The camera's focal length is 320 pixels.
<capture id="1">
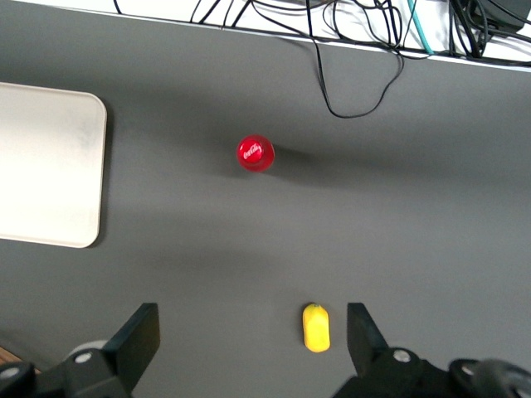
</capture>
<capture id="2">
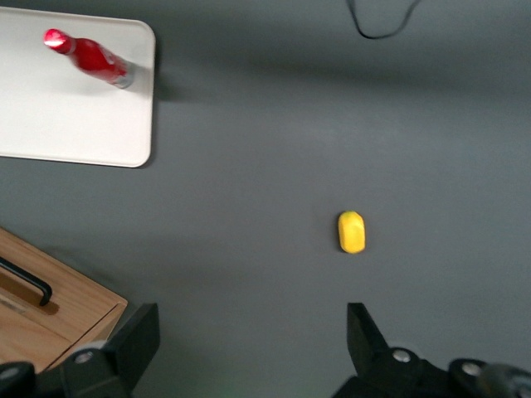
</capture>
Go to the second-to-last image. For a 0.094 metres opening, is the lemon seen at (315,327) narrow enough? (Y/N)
Y.
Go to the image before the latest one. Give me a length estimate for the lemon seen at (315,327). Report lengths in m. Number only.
0.081
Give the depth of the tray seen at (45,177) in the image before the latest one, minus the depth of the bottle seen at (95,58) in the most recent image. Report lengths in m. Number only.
0.075
